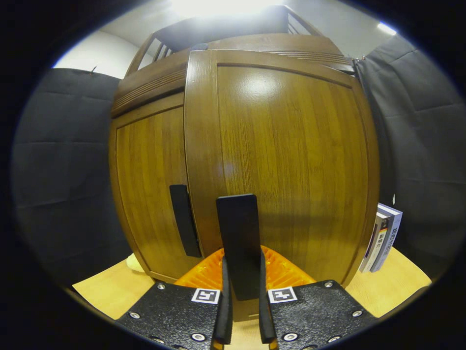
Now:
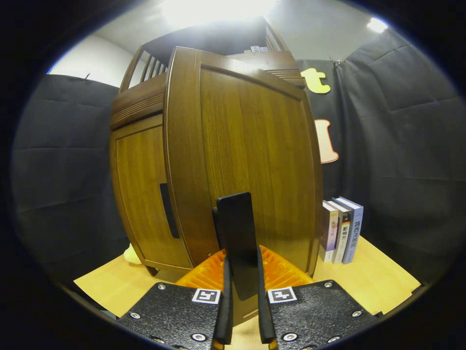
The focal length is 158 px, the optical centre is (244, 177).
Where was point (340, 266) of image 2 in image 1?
[368, 274]
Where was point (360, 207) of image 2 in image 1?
[399, 213]
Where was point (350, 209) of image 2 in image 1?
[389, 215]
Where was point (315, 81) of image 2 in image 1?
hidden
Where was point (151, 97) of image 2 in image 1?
[161, 77]
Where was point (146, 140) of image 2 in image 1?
[152, 127]
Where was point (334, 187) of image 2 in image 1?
hidden
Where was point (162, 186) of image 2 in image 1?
[171, 187]
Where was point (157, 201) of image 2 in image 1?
[164, 206]
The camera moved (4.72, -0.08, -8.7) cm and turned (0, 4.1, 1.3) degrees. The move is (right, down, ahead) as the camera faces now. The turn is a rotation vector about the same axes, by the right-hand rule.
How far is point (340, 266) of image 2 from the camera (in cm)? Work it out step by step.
In image 1: (368, 274)
Lens distortion: too large to triangulate
Depth ~ 41.2 cm
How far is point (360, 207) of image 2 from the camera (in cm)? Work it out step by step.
In image 1: (399, 213)
Lens distortion: too large to triangulate
Depth ~ 37.6 cm
